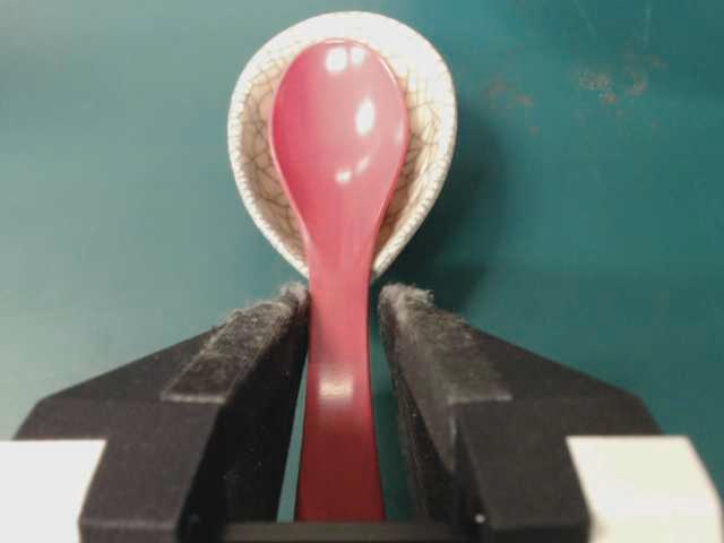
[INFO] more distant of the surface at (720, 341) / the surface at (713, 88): The surface at (713, 88)
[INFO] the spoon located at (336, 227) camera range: 0.186 m
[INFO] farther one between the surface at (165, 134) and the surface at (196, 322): The surface at (165, 134)
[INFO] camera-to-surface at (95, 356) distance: 0.204 m
